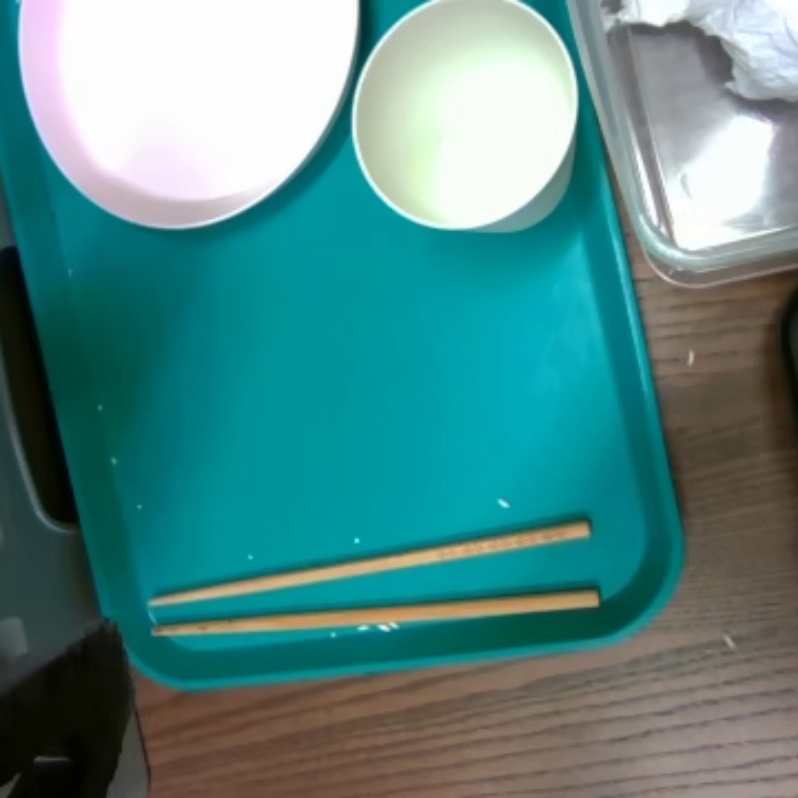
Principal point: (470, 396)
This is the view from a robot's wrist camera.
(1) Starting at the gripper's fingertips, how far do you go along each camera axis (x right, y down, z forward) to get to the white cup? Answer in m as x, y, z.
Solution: [0.000, -0.136, 0.145]
